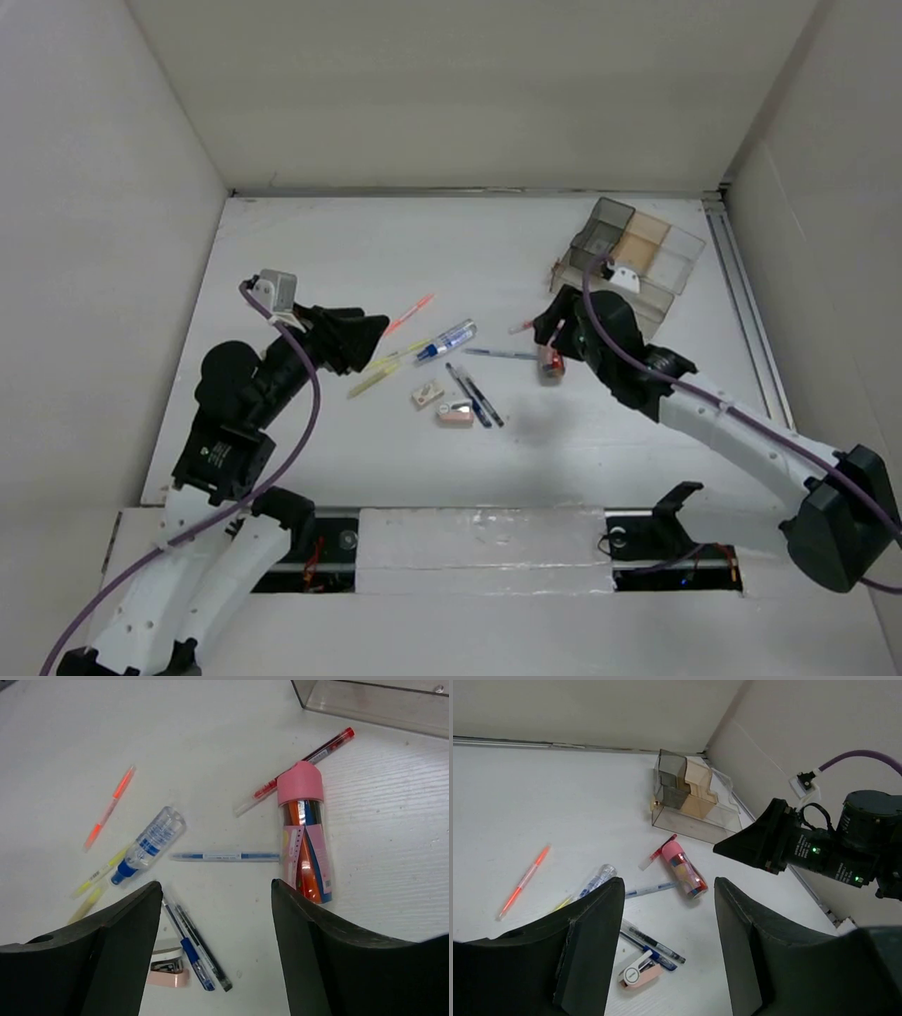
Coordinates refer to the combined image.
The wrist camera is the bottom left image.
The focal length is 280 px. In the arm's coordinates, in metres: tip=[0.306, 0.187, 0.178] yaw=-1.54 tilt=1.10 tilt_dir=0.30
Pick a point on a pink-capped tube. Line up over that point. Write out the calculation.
Pink-capped tube: at (303, 841)
Spot straight below the gripper: (291, 888)
Offset right in the picture ≈ 0.024 m
Offset up in the picture ≈ 0.039 m
Picture right, in the arm's axes = (cos(yaw), sin(yaw)) = (cos(-1.54), sin(-1.54)) = (0.031, -1.000)
Picture up, in the arm's axes = (-sin(yaw), cos(yaw)) = (1.000, 0.031)
Move = offset right · picture right + offset up · picture up = 0.024 · (0.031, -1.000) + 0.039 · (1.000, 0.031) = (0.040, -0.023) m
Goal = tip + move = (0.306, 0.187) + (0.040, -0.023) = (0.346, 0.164) m
Length of the move = √(0.040² + (-0.023)²) = 0.046 m
Lined up before moving (within 0.02 m)? 0.046 ≥ 0.02, so no
